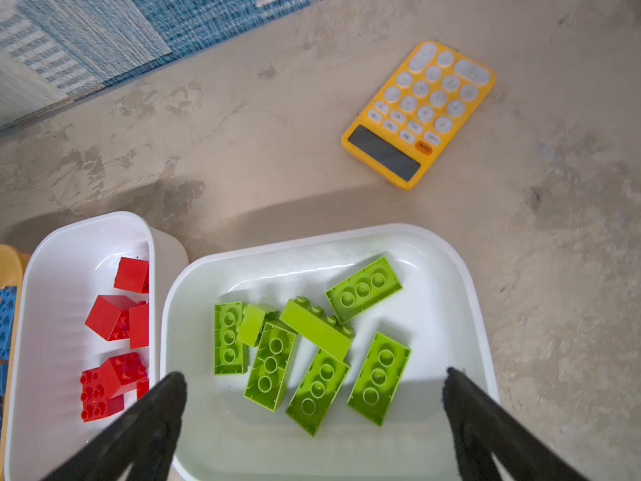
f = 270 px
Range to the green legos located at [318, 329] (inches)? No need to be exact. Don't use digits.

Nine inches.

